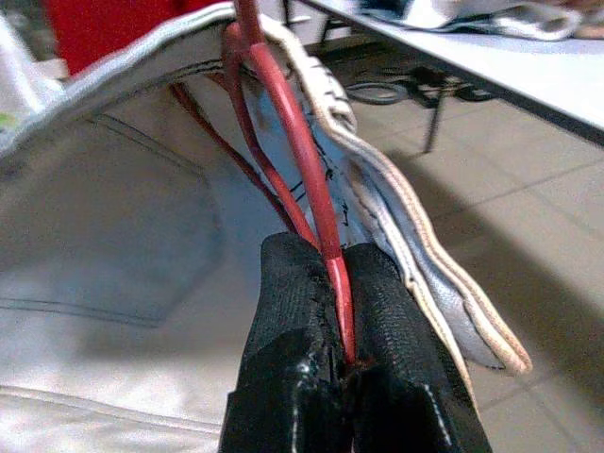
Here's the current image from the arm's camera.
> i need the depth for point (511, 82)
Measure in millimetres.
Estimated at 387 mm.
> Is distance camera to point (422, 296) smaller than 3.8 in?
yes
